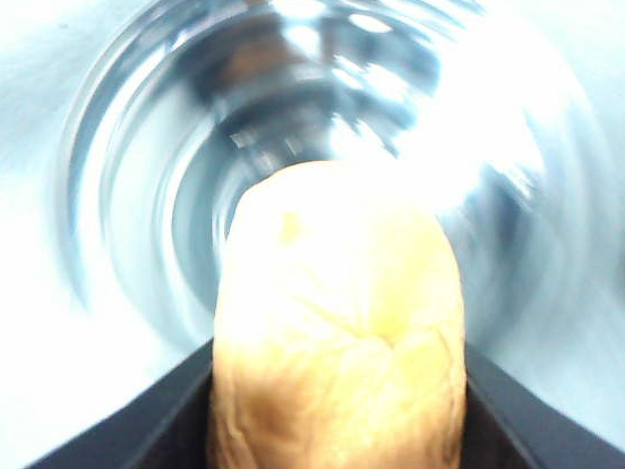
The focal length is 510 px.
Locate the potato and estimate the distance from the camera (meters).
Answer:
(341,349), 0.087 meters

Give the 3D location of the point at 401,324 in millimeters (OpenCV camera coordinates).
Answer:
(16, 16, 91)

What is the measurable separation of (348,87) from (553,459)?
0.274m

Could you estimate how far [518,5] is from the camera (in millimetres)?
352

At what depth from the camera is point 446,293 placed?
0.100 meters

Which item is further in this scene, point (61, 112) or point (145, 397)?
point (61, 112)

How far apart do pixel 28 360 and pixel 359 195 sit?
0.327 metres

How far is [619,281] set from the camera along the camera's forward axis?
332 millimetres

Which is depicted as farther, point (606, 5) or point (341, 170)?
point (606, 5)

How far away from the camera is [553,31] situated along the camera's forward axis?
35.0 centimetres

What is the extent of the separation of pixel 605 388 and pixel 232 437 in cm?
31.6

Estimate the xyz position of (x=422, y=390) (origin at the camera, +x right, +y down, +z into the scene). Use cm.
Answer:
(1.9, 2.7, 8.8)

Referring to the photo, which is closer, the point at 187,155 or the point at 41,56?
the point at 187,155

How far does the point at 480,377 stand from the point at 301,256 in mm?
41

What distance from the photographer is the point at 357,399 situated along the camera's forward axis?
0.086m

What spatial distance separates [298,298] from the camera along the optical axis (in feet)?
0.297

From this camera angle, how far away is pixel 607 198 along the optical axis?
0.338 meters

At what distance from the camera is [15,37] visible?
0.373 meters
